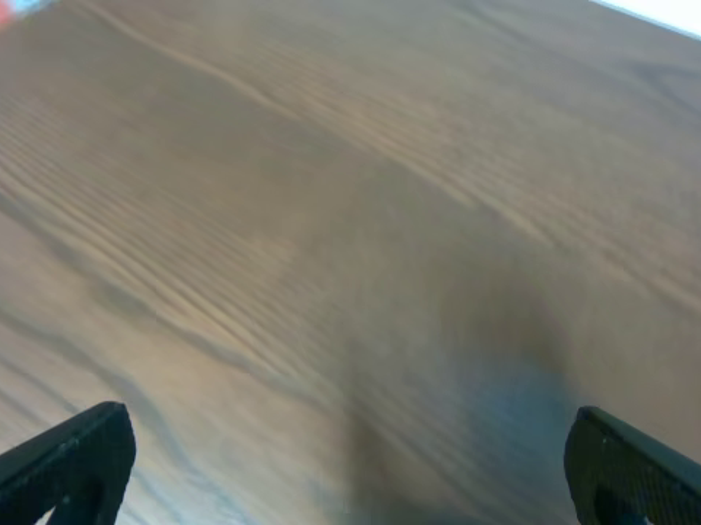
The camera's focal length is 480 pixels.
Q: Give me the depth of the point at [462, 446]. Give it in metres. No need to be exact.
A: ~0.26 metres
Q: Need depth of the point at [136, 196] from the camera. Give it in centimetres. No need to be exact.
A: ~33 centimetres
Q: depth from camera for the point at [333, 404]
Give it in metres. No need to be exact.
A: ~0.27 metres
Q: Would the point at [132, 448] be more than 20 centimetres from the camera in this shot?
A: nope
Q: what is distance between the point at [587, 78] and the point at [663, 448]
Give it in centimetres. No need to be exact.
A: ~45 centimetres
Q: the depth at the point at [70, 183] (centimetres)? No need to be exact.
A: ~34 centimetres
